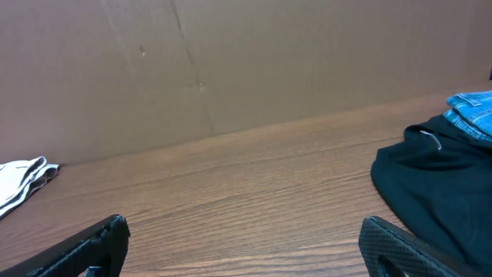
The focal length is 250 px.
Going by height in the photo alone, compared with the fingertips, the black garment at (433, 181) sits higher.
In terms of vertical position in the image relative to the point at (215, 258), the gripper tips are further up.
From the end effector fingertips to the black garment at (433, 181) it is 33.1cm.
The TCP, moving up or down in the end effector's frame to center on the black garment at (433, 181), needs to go 11.3cm down.
